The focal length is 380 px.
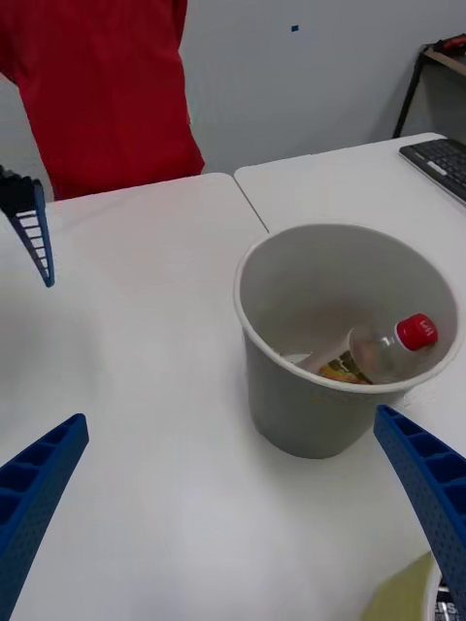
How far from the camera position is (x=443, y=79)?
6.250 ft

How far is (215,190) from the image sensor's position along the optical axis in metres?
0.840

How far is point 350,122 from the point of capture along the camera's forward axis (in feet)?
6.309

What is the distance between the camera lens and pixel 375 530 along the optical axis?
0.428m

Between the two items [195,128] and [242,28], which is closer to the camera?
[242,28]

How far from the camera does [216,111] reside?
164.9cm

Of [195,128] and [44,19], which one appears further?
[195,128]

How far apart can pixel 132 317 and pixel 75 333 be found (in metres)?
0.090

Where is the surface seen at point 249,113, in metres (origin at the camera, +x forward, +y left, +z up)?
(1.702, -0.090, 0.901)

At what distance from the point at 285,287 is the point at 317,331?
103mm

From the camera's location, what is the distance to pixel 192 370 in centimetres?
55.6

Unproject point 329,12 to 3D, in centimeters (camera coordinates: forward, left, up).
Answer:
(152.5, -40.7, 122.1)

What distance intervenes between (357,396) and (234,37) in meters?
1.637

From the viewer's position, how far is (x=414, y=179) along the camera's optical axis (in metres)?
0.887

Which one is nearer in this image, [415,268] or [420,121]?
[415,268]

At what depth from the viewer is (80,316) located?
611 millimetres

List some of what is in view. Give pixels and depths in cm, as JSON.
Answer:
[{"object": "red shirt", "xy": [108, 88], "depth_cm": 76.6}, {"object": "keyboard", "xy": [441, 160], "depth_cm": 91.8}]

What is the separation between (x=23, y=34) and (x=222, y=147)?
1184 millimetres
